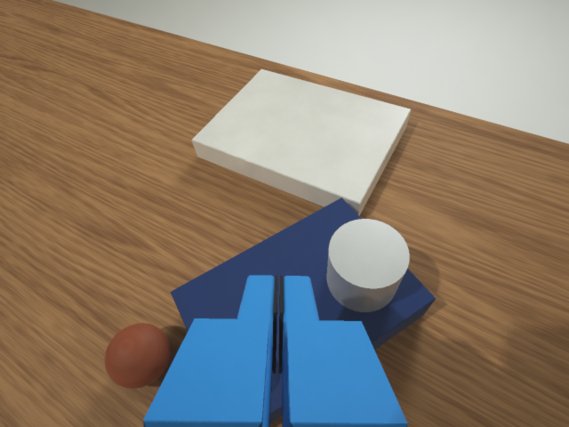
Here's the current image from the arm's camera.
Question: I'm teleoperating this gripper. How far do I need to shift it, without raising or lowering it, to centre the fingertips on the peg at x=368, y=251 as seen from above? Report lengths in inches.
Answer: 3

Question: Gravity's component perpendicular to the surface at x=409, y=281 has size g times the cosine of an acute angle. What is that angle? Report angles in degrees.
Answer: 0

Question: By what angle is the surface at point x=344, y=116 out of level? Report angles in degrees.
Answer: 0

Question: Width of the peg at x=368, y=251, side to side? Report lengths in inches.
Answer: 2

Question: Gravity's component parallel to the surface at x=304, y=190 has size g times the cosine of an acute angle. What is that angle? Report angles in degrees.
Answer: 0

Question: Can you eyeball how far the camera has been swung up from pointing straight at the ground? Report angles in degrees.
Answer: 36

